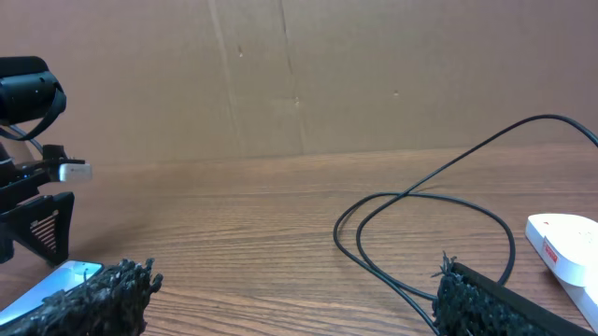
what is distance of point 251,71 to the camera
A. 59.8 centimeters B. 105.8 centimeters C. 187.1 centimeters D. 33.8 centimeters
A.
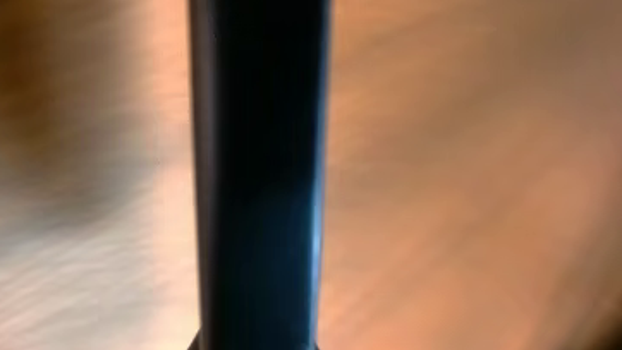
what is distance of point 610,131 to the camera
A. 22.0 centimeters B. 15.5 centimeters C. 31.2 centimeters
C.
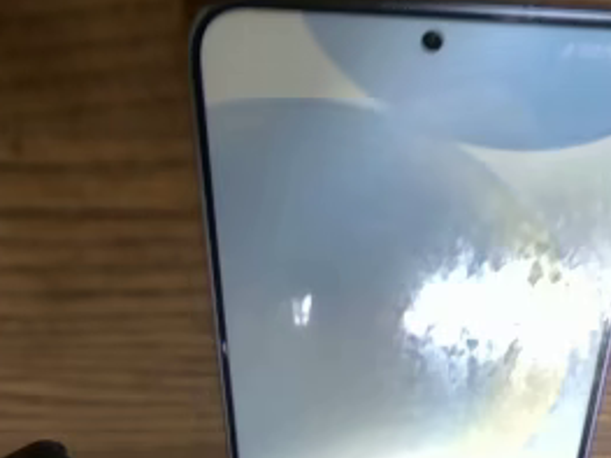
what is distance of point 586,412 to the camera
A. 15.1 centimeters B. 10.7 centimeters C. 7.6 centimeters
A.
